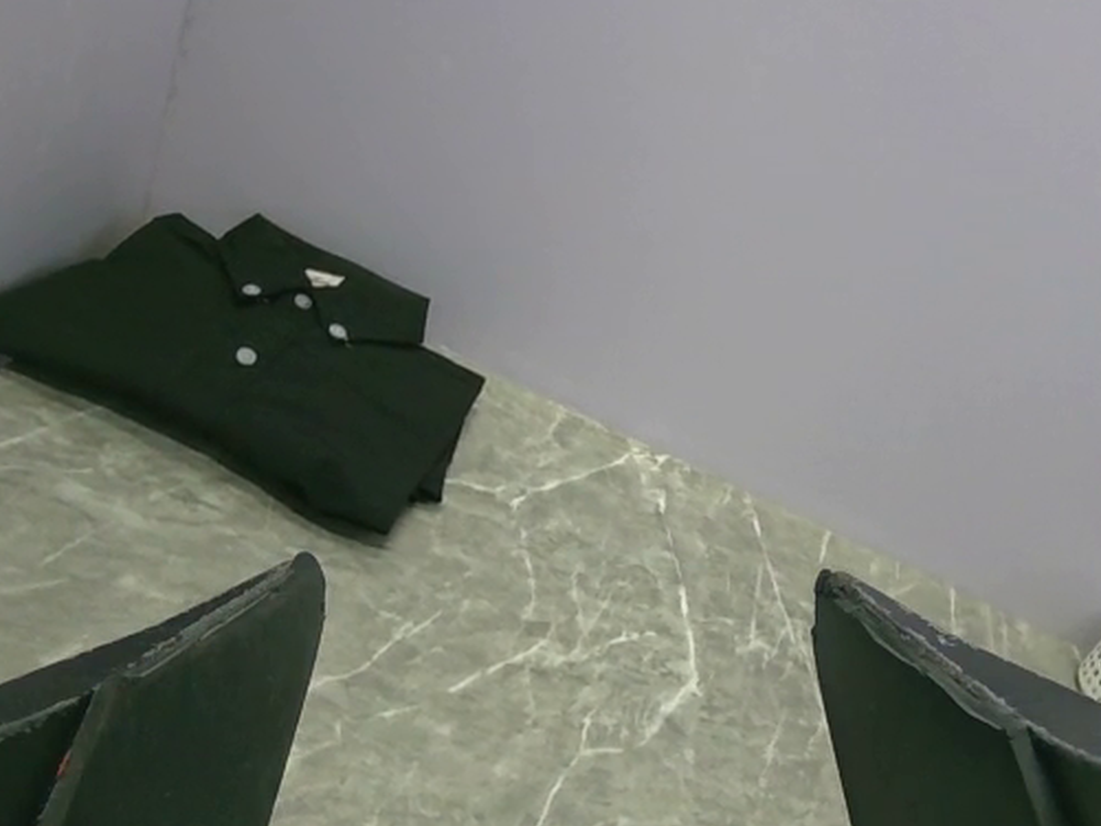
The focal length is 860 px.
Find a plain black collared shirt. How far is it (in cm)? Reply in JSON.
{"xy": [247, 343], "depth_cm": 55.3}
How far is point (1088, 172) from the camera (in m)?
0.627
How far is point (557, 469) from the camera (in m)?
0.687
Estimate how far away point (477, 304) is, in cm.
71.1
